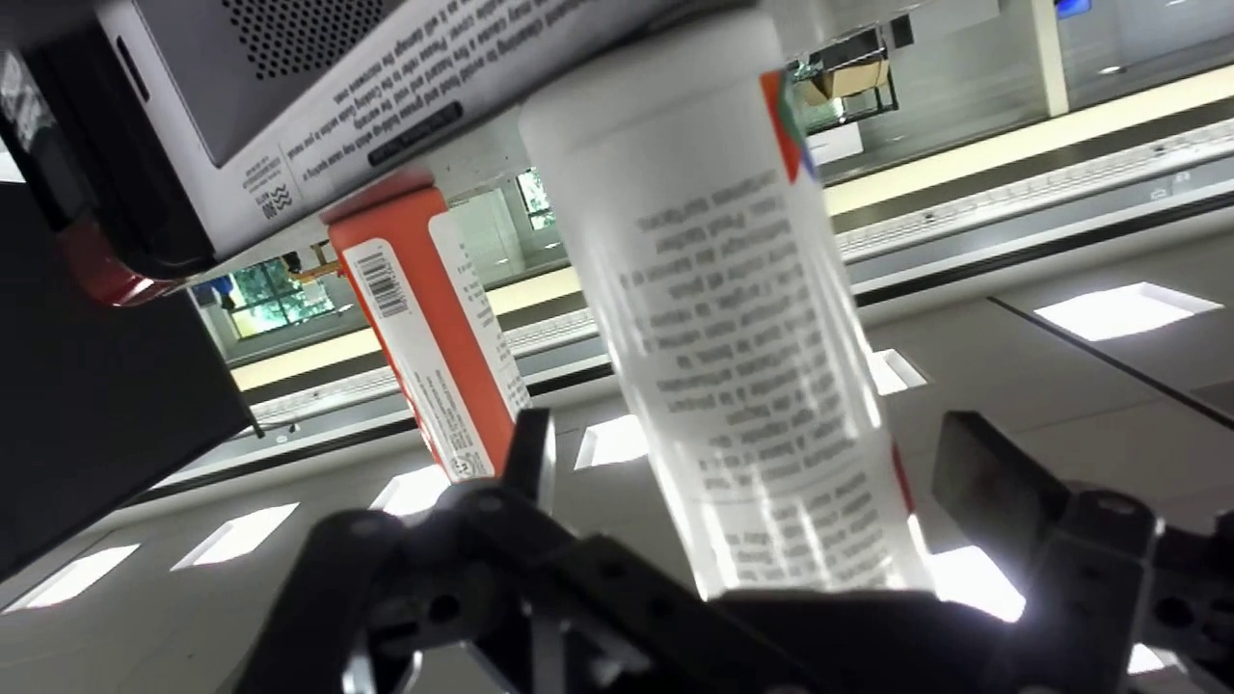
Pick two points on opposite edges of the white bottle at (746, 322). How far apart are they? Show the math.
Actual span ≈ 4.6 cm
Edges: (614, 361), (850, 292)
Span in pixels = √((850 − 614)² + (361 − 292)²) = 246 px
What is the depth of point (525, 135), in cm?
14.0
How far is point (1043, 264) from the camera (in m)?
4.088
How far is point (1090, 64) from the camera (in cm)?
464.5
